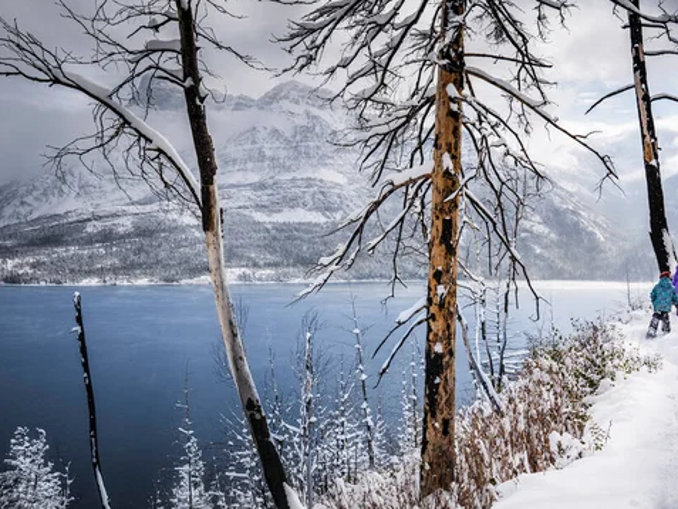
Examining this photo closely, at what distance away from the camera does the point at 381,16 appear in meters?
4.12

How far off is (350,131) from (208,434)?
42.8 meters

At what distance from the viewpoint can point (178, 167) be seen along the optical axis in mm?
4028

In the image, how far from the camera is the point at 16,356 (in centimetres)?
7114

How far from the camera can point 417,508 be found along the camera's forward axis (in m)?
3.70

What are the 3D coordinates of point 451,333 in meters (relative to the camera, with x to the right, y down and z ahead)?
(1.18, 0.82, 4.29)

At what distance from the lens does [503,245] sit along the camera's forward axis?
15.2 feet

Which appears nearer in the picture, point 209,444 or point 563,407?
point 563,407

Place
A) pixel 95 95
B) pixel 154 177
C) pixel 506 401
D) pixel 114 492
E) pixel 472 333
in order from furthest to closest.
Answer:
pixel 472 333 → pixel 114 492 → pixel 506 401 → pixel 154 177 → pixel 95 95

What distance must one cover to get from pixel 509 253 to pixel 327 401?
37109mm

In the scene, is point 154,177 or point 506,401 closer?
point 154,177

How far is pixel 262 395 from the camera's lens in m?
40.2

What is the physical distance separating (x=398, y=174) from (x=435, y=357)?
1.95m

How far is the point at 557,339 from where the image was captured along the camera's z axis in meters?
9.83

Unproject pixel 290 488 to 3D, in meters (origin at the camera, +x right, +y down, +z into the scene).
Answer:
(-0.44, 2.18, 3.90)

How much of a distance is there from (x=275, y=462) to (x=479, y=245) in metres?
3.54

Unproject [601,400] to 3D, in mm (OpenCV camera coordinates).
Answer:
(3718, 2054, 5702)

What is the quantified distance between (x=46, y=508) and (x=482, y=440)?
1367 inches

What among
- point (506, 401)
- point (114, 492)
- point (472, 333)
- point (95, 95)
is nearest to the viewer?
point (95, 95)

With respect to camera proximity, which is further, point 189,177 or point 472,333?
point 472,333

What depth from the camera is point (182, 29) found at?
160 inches

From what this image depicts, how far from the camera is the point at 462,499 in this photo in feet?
12.7

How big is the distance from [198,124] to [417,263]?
3.88 m
